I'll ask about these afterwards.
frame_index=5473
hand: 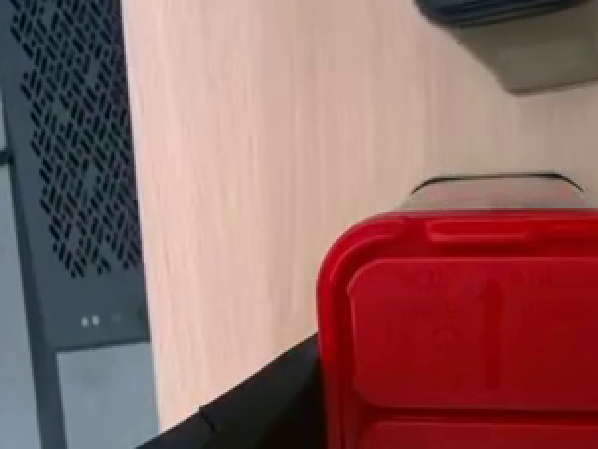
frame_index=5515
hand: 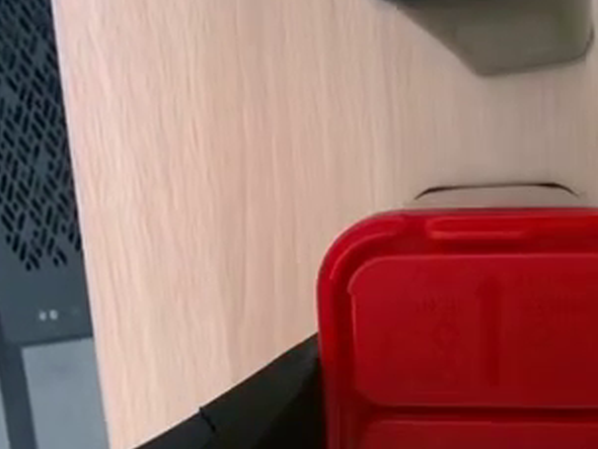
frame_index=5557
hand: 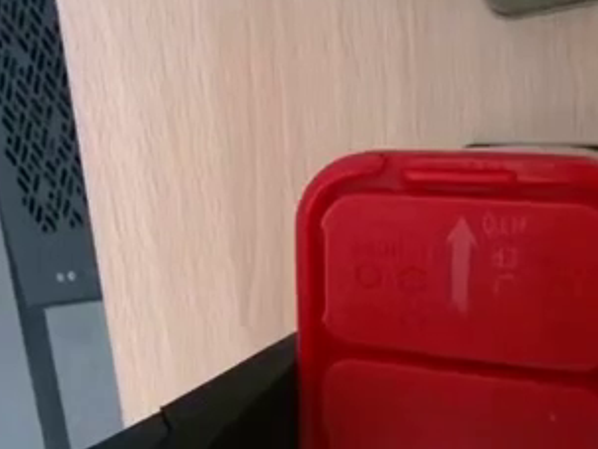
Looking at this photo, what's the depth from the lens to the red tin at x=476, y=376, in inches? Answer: about 3.0 in
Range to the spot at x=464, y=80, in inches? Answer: about 6.0 in
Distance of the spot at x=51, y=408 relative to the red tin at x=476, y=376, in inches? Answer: about 60.6 in
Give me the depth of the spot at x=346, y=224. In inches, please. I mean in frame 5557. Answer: about 3.3 in
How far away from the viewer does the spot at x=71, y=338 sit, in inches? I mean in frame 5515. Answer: about 23.8 in
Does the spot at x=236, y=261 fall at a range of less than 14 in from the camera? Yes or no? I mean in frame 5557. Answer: yes
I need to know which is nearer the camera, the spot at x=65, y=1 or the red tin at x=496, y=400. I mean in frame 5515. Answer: the red tin at x=496, y=400
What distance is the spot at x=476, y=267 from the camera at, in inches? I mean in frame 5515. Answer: about 3.1 in
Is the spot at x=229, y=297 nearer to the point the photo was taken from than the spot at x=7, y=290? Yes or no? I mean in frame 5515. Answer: yes
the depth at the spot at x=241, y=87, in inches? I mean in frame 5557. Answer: about 7.1 in
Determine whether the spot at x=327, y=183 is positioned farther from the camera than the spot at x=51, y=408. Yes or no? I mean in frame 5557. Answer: no
